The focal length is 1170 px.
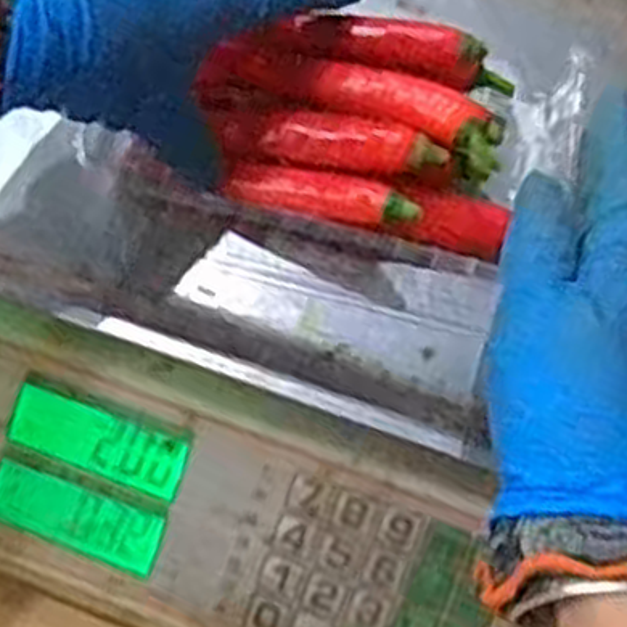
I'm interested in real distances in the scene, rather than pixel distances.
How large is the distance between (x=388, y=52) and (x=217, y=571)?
0.206 meters

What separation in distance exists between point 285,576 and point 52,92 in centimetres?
21.0

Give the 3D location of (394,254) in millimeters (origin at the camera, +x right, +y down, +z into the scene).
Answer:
(30, -22, 445)

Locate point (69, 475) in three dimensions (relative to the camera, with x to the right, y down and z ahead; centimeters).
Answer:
(-9.4, 6.2, 45.6)

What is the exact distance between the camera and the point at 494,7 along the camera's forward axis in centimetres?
50.7

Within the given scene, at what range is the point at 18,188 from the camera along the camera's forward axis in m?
0.443

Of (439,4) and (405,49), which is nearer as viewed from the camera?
(405,49)

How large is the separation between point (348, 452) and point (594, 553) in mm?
120

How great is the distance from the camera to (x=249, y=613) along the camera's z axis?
458 millimetres

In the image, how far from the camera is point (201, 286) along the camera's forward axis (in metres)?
0.433

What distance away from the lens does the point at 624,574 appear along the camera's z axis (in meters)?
0.337

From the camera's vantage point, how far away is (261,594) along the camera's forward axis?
17.97 inches

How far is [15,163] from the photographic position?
0.447 m

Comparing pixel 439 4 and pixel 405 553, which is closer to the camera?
pixel 405 553

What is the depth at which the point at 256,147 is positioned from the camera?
431 millimetres

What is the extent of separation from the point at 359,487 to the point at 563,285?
11.7cm

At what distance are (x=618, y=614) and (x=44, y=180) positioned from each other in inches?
9.80

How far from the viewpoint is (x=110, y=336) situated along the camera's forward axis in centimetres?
42.1

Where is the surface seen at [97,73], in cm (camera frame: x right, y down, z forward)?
(-6.6, -7.4, 35.0)

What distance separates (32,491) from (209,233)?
0.122 metres
